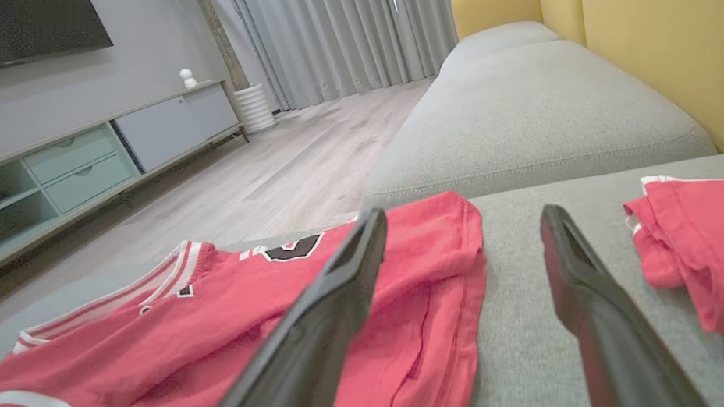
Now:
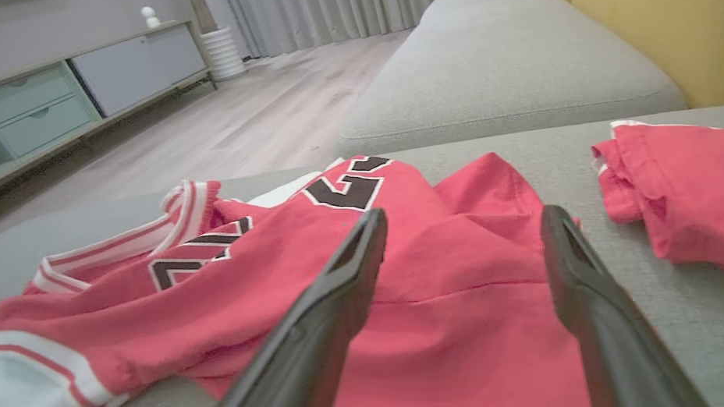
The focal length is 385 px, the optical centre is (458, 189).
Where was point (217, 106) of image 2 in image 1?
[248, 158]
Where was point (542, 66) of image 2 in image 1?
[563, 114]
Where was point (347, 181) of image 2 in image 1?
hidden
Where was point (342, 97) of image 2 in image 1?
[367, 146]
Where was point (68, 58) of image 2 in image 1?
[111, 119]
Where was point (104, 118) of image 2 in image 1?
[142, 174]
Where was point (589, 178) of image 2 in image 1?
[623, 237]
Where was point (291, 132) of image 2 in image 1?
[318, 181]
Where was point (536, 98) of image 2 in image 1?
[559, 147]
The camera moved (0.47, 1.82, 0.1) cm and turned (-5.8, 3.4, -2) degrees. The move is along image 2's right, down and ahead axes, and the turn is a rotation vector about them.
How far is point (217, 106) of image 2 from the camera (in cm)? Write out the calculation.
In image 1: (248, 158)
Lens distortion: small
Without the rotation = (248, 158) rotated by (5.8, -3.4, 2) degrees = (216, 108)
Parallax in y = 108 - 106 = 2 px, too small to triangulate
Estimated depth ≈ 235.2 cm
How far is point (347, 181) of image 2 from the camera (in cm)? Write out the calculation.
In image 1: hidden, so can't triangulate
Estimated depth ≈ 26.1 cm
